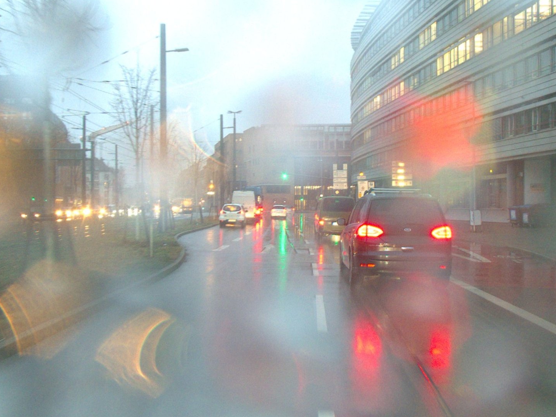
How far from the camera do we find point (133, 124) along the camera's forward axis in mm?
20910

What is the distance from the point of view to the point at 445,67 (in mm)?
54721

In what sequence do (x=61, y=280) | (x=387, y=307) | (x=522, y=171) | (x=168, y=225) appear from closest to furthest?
(x=61, y=280) → (x=387, y=307) → (x=168, y=225) → (x=522, y=171)

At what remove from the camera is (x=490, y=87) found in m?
46.1

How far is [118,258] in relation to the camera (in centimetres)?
1593

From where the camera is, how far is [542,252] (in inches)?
801

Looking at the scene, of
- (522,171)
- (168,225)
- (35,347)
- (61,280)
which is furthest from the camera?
(522,171)

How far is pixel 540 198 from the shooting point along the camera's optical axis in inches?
1709

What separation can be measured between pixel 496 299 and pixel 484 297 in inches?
15.5

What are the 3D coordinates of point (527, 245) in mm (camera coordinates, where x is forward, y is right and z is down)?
(23821, 9411, 1329)

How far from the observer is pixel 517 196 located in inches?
1735

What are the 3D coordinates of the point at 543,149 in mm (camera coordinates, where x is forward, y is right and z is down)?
(38550, 16228, -3474)

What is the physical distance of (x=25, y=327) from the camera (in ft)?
22.4

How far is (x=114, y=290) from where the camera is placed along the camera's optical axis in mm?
9484

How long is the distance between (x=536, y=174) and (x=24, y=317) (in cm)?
4183

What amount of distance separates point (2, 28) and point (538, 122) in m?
36.6

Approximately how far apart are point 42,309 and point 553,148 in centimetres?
3638

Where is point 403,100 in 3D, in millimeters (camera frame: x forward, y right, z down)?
(55768, 11133, -9178)

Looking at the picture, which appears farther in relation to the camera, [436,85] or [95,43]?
[436,85]

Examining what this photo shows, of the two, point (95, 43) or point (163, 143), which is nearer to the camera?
point (95, 43)

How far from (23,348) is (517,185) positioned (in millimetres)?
42815

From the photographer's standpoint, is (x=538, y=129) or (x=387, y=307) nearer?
(x=387, y=307)

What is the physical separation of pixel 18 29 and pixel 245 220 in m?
32.1
